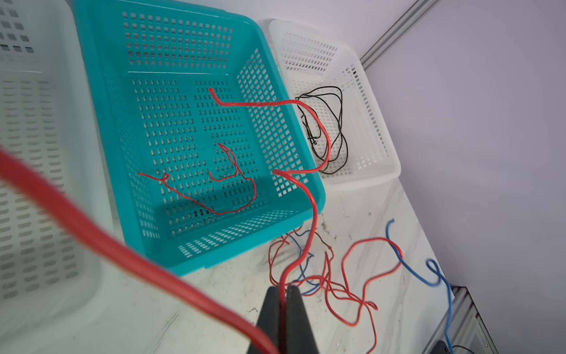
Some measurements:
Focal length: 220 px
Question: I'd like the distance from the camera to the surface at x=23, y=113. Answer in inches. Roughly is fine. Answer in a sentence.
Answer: The surface at x=23, y=113 appears at a camera distance of 11 in.

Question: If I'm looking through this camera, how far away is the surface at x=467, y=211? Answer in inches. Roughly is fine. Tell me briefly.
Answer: The surface at x=467, y=211 is at a depth of 24 in.

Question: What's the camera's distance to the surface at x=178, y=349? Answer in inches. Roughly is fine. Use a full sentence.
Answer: The camera's distance to the surface at x=178, y=349 comes out to 11 in.

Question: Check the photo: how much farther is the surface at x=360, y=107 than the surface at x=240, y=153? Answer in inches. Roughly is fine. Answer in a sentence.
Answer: In this image, the surface at x=360, y=107 is behind the surface at x=240, y=153 by roughly 6 in.

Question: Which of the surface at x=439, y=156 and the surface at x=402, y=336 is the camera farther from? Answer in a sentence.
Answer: Between the surface at x=439, y=156 and the surface at x=402, y=336, the one lying at greater depth is the surface at x=439, y=156.

